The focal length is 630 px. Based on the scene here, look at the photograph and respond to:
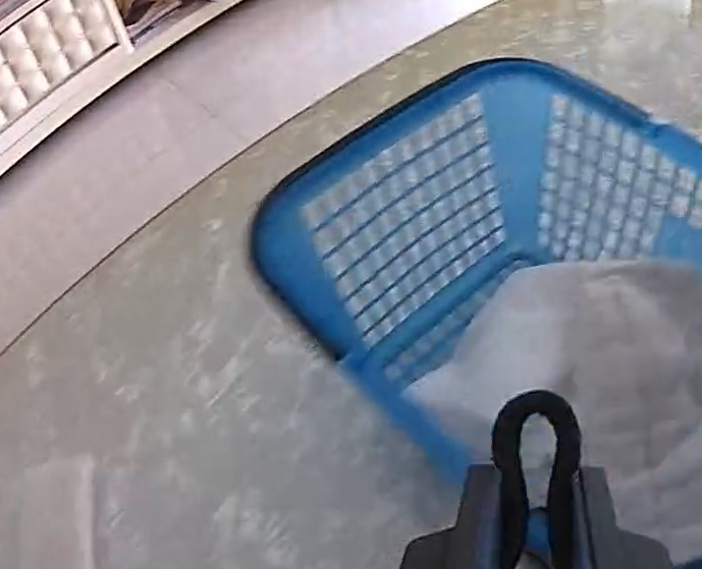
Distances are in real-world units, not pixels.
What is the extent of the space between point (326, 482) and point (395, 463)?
4.0cm

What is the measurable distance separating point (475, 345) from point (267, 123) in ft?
3.38

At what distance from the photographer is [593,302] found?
0.27 meters

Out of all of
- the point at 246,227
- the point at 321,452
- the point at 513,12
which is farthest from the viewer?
the point at 513,12

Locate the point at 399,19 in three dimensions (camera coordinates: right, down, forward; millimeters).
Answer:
(85, -617, 1373)

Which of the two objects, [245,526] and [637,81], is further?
[637,81]

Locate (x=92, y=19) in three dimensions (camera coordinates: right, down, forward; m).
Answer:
(-0.650, -0.610, 1.300)

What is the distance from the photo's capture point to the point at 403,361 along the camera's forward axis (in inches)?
13.78

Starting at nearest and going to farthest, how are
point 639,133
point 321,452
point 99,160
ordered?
1. point 639,133
2. point 321,452
3. point 99,160

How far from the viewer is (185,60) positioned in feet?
4.81

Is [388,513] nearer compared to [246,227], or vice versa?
[388,513]

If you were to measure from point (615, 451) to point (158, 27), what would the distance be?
1.53m

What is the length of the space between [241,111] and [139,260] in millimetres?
882

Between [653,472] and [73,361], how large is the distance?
0.39 m

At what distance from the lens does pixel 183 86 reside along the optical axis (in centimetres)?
139.9

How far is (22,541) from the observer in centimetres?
33.5

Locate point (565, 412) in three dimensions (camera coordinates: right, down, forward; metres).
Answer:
(0.042, 0.026, 0.118)

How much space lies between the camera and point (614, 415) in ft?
0.82

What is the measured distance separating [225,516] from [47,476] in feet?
0.43

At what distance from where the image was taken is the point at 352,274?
309mm

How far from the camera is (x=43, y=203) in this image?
127.5 cm

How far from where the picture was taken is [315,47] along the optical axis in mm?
1370
